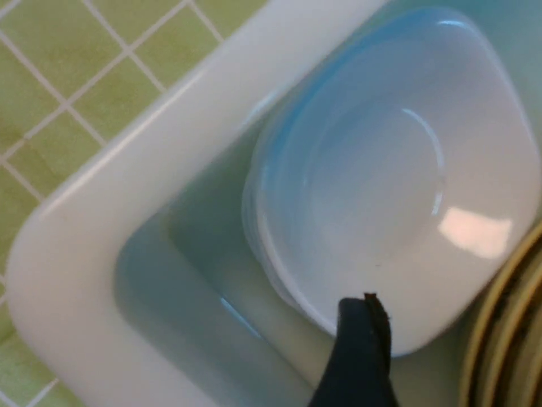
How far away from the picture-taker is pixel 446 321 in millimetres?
229

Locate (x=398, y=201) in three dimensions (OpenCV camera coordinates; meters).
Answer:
(0.059, -0.001, 0.234)

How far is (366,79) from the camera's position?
20.2 centimetres

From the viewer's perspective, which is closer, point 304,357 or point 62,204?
point 62,204

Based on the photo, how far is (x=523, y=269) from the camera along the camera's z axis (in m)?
0.228

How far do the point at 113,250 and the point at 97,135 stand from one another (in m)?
0.148

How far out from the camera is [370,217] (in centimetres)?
23.0

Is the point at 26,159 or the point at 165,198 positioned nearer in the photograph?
the point at 165,198

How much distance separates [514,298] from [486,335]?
22 millimetres

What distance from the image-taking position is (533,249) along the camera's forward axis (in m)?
0.231

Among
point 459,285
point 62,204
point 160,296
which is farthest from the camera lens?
point 459,285

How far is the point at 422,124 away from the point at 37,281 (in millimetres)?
172

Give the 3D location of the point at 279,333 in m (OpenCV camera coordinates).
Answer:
(0.005, 0.074, 0.289)

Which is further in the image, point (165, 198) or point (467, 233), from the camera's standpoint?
point (467, 233)

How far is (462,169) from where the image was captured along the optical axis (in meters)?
0.236

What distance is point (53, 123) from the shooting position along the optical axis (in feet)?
0.827

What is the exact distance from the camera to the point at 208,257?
27.4 cm

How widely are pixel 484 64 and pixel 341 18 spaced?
0.348 ft

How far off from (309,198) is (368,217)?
0.033m

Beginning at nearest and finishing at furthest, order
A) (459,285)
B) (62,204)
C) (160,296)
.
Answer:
(62,204) → (160,296) → (459,285)

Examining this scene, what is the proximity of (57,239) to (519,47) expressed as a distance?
0.961ft

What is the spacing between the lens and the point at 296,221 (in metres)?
0.208

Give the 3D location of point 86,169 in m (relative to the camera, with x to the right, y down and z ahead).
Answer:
(-0.044, -0.008, 0.123)
